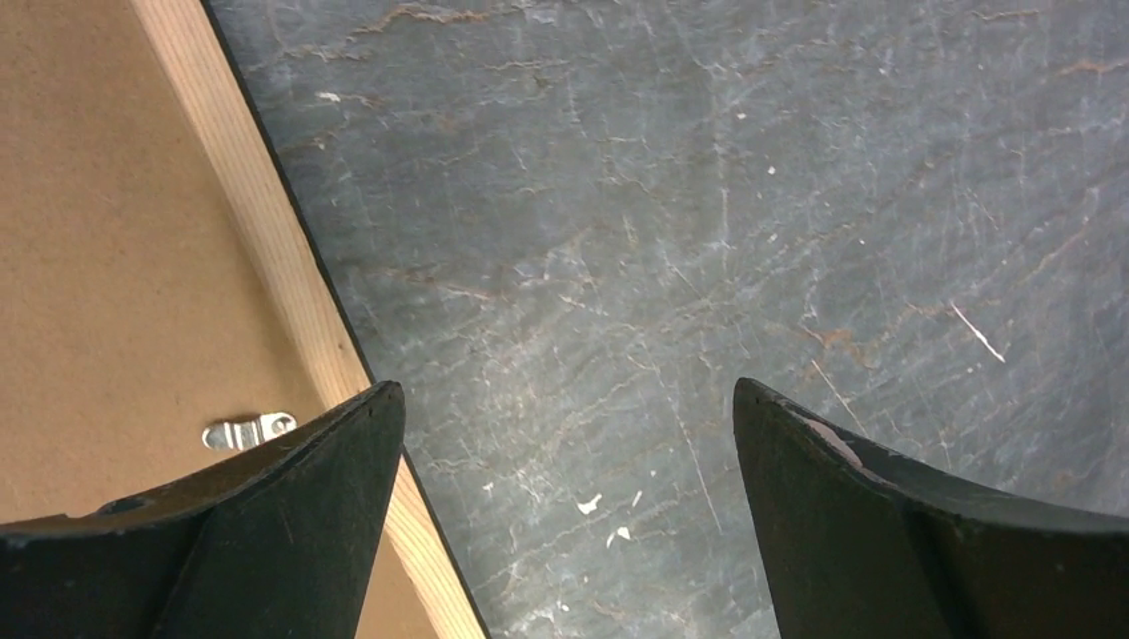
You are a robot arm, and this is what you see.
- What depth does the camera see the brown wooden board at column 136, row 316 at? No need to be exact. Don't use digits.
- fifteen centimetres
